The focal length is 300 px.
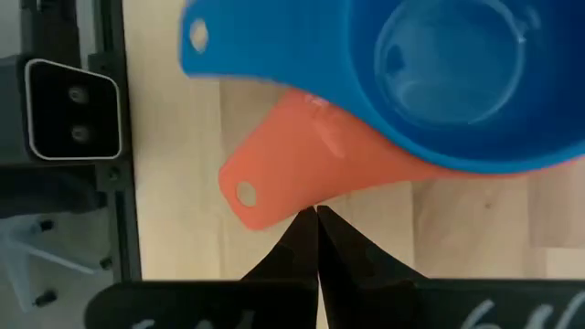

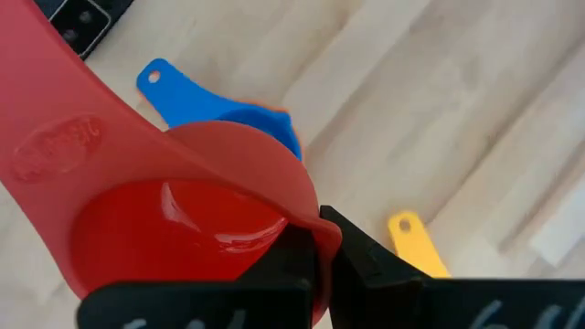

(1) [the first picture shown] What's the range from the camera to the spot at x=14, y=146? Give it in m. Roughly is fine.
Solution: That's 0.12 m.
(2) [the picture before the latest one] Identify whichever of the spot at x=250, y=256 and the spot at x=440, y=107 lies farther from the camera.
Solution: That would be the spot at x=250, y=256.
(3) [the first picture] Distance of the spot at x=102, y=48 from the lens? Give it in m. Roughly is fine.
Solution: About 0.16 m from the camera.
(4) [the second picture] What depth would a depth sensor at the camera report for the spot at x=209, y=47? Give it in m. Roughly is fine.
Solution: Looks like 0.26 m.
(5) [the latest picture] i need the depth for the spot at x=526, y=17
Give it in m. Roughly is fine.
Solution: Roughly 0.28 m.
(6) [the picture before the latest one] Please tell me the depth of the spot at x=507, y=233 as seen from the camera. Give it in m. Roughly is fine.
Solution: Roughly 0.13 m from the viewpoint.
